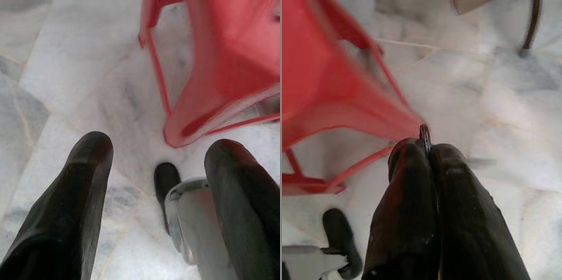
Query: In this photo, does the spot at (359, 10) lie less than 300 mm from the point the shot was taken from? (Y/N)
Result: N.
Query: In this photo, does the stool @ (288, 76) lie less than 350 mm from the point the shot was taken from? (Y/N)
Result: Y.
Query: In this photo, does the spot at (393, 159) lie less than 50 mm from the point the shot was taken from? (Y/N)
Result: N.
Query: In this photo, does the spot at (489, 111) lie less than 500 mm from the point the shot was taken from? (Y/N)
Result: N.
